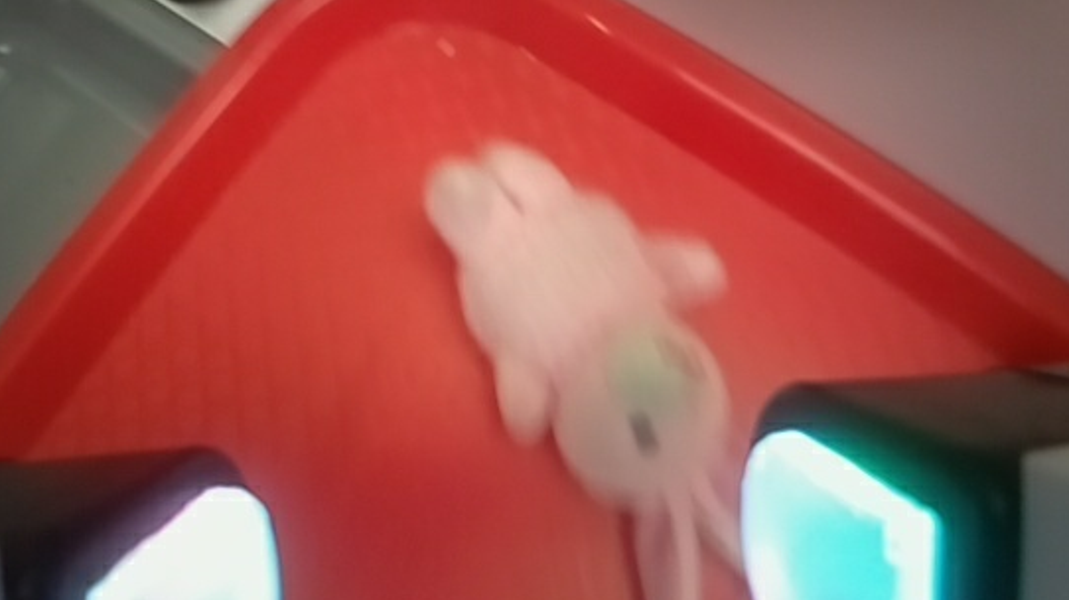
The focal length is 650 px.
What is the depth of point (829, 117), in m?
0.153
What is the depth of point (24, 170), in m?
0.171
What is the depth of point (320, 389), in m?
0.145
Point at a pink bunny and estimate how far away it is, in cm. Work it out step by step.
Position in the image: (569, 293)
Edge pixels: (542, 156), (702, 576)
Size in pixels = sqrt((702 - 542)^2 + (576 - 156)^2) = 449 px
True size ≈ 9.1 cm
Distance = focal length * true size / size in pixels = 650 * 9.1 / 449 = 13.2 cm
